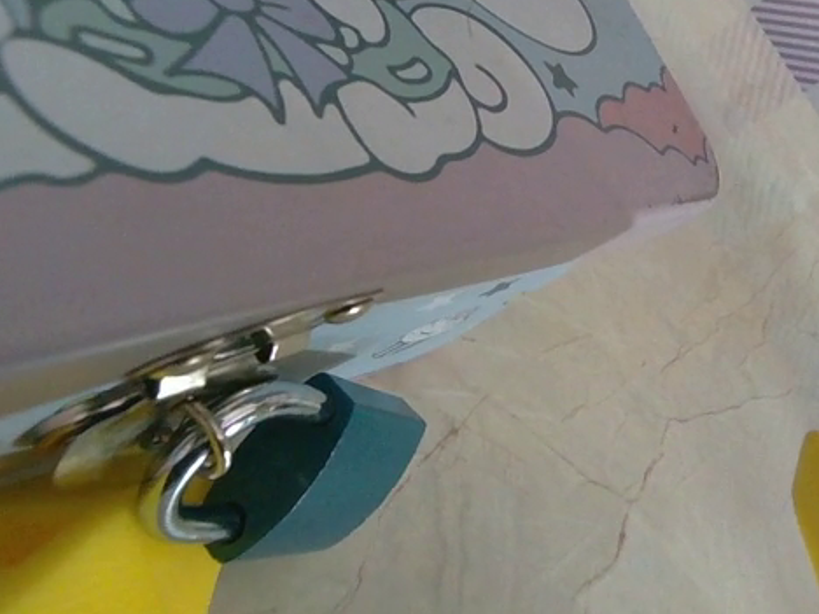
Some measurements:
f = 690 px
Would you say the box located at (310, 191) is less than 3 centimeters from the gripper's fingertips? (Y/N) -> N.
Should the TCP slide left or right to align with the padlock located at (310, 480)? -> left
